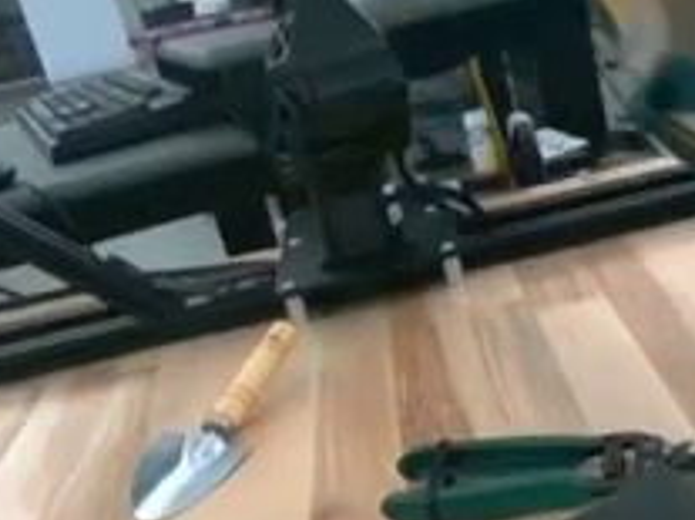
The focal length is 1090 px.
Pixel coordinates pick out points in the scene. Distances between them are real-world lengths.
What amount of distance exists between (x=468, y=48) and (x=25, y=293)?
490 millimetres

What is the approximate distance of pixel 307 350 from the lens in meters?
0.683

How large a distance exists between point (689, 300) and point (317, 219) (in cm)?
31.4

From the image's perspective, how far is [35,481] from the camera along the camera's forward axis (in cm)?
61.1

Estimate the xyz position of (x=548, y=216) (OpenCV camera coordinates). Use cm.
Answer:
(14.5, -3.2, 77.4)

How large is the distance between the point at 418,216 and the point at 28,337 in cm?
27.9

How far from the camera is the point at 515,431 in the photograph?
20.31 inches

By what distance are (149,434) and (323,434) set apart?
11.3cm

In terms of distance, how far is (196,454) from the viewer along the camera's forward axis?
565 millimetres

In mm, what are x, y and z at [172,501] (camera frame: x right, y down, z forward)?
(-79, 114, 535)

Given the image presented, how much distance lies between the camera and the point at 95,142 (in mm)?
1147

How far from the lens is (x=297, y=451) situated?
1.825 ft

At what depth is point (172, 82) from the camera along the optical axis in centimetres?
121.6

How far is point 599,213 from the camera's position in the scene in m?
0.749

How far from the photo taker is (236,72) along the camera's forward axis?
1.069 metres

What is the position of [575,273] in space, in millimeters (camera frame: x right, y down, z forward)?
(147, 8, 691)
